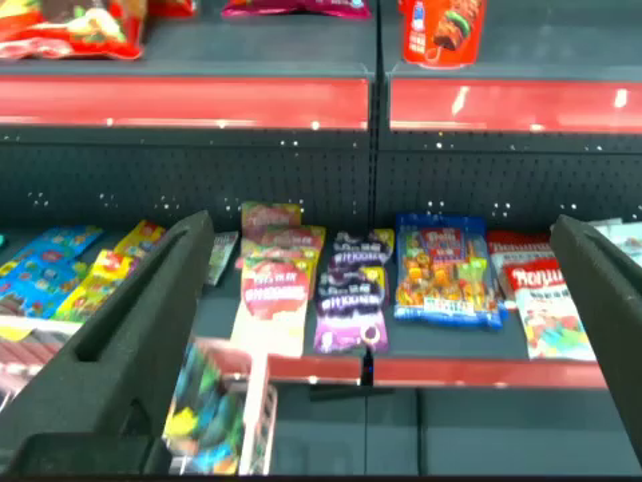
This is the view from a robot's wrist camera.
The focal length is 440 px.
nearer the camera? the surface at x=558, y=433 or the surface at x=117, y=159
A) the surface at x=117, y=159
B) the surface at x=558, y=433
A)
Quick check: how far is the surface at x=551, y=305 from the surface at x=428, y=173?
A) 29.2 centimetres
B) 18.4 centimetres
A)
Assess if the surface at x=428, y=173 is at a larger distance from the camera than the surface at x=551, y=305.
A) No
B) Yes
B)
Find the real distance, not the image one, between the surface at x=558, y=433 and the surface at x=523, y=350.
A) 45.5 centimetres
B) 29.4 centimetres
C) 70.6 centimetres
A)
what depth is the surface at x=44, y=287 at
A) 72.3 centimetres
B) 150.9 centimetres
C) 315.0 centimetres
A)
How far away from the viewer does the surface at x=397, y=190 sit?
A) 17.9 centimetres
B) 37.3 centimetres
C) 77.6 centimetres
D) 8.6 centimetres
C)
please estimate depth for the surface at x=523, y=350
A) 60.6 centimetres
B) 43.3 centimetres
A)
Tell me how far it is between the surface at x=44, y=287 and the surface at x=397, y=190.
A) 60.1 centimetres
B) 32.9 centimetres
A)
